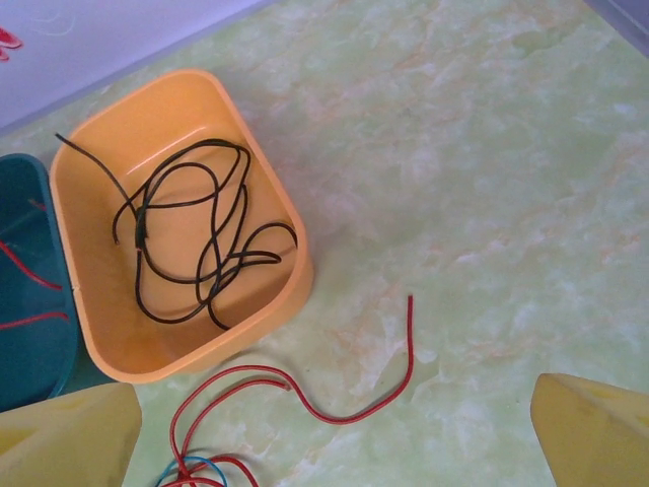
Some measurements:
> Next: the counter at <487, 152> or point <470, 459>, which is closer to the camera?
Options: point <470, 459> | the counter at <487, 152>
point <470, 459>
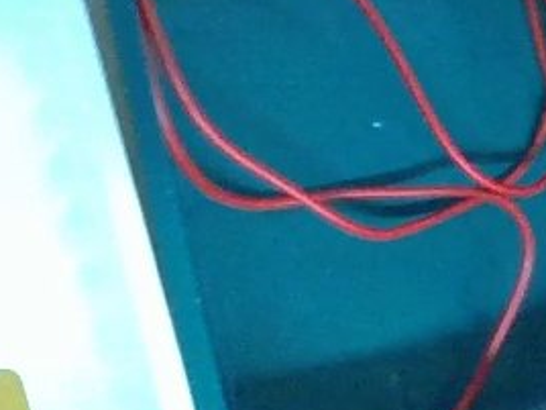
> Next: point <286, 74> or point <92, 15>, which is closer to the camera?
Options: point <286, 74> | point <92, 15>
point <92, 15>
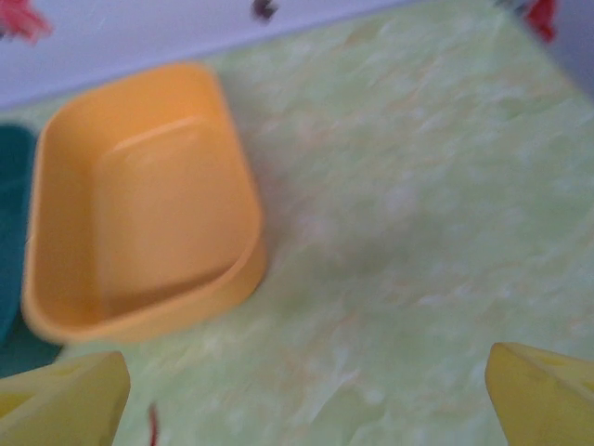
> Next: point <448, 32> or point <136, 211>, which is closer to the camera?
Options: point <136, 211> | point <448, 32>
point <136, 211>
